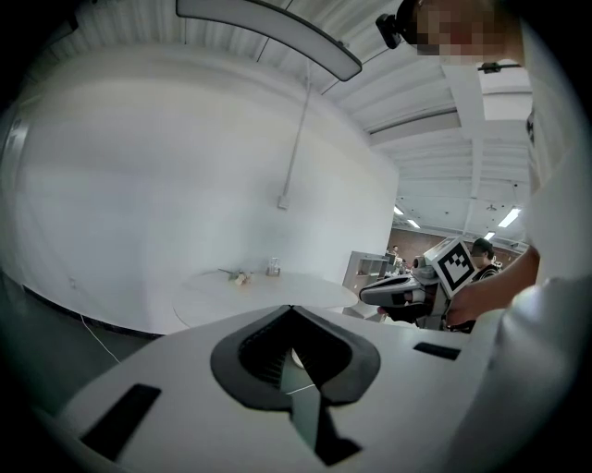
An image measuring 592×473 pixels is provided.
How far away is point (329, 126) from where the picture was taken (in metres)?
1.180

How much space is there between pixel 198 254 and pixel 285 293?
64.9 cm

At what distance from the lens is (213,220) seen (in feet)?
2.848

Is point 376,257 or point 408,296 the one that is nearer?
point 408,296

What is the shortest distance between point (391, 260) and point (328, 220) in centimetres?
336.3

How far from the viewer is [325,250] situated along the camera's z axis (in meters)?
1.401

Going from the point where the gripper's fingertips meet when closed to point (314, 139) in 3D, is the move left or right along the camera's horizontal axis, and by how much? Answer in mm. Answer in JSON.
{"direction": "right", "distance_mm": 174}

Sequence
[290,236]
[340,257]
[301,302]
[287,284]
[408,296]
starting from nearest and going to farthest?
1. [408,296]
2. [301,302]
3. [287,284]
4. [290,236]
5. [340,257]

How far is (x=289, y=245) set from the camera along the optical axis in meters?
1.191

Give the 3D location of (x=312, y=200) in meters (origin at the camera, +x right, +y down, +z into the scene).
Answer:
(0.161, -0.332, 1.224)

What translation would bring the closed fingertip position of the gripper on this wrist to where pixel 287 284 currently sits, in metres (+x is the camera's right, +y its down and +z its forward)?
(-0.059, 0.286, 0.879)

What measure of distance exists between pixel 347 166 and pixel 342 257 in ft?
3.342

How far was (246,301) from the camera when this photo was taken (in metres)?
0.660

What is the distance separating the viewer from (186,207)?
767mm

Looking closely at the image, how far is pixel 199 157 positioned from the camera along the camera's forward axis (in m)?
0.743

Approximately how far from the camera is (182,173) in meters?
0.713

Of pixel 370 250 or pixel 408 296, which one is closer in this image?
pixel 408 296

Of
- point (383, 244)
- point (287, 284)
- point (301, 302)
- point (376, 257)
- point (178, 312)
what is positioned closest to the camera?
point (178, 312)

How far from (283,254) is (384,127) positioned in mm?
1939

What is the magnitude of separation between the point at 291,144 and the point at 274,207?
55.9 centimetres

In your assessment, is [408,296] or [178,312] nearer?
[408,296]

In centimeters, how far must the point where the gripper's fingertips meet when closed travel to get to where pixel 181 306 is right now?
65.1

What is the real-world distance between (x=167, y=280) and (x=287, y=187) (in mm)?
1136

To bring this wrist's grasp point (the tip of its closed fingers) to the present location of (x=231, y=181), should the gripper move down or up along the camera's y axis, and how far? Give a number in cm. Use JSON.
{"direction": "up", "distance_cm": 44.3}

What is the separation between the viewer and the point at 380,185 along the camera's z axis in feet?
5.713

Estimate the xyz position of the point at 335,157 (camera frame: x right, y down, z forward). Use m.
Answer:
(0.415, -0.816, 1.272)

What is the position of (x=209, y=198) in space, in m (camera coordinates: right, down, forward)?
(-0.564, -0.265, 0.831)
